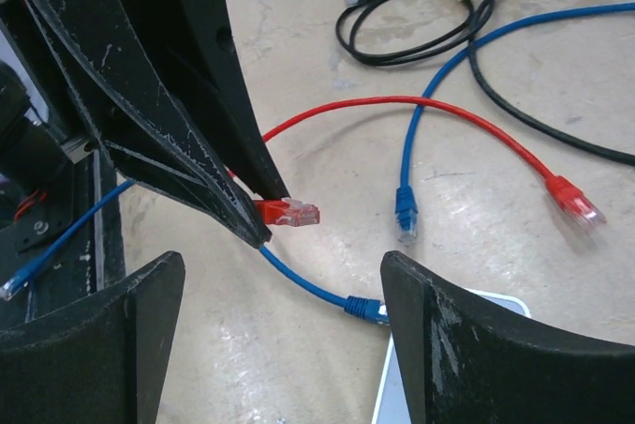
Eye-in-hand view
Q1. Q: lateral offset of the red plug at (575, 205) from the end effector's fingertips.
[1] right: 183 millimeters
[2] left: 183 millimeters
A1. [1]

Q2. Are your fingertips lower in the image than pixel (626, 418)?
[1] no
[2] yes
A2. [1]

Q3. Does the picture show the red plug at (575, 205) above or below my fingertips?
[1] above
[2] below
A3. [1]

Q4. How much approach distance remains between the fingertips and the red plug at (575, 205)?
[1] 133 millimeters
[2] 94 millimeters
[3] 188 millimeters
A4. [2]

